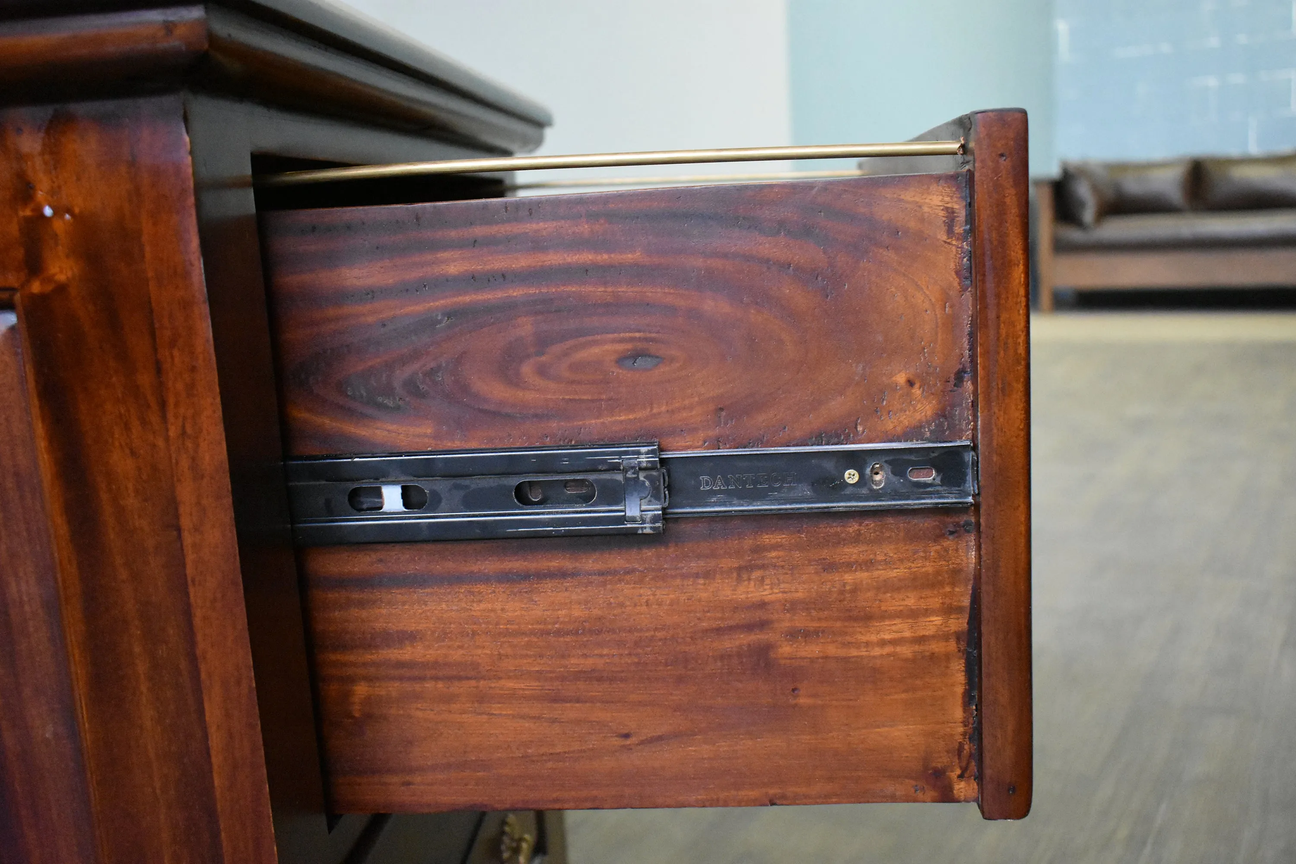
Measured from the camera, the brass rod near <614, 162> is 778 millimeters away.
